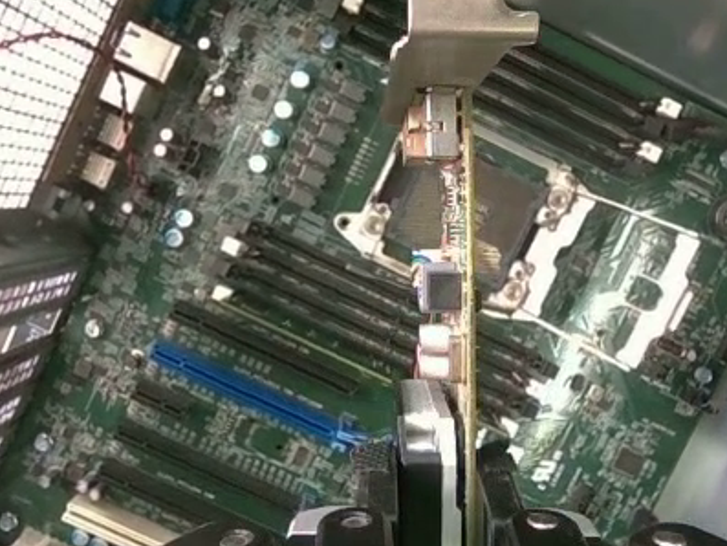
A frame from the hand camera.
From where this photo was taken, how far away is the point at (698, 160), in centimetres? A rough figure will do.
32 centimetres

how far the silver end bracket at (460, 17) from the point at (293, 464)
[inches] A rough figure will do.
10 inches

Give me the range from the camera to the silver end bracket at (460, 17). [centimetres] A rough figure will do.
12 centimetres

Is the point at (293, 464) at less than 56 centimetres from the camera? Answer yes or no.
Yes

